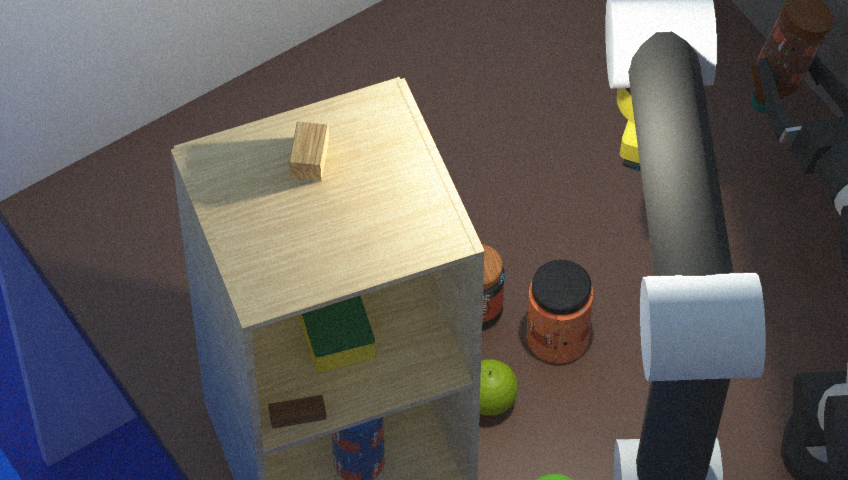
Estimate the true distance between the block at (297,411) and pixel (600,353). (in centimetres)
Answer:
51 cm.
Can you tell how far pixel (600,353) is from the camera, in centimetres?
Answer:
339 cm.
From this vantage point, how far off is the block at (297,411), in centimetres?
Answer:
302 cm.
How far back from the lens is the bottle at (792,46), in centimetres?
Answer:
339 cm.
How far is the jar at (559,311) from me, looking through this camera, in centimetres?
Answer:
328 cm.
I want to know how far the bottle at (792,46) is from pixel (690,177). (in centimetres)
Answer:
59 cm.
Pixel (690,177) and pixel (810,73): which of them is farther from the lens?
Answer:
Pixel (810,73).
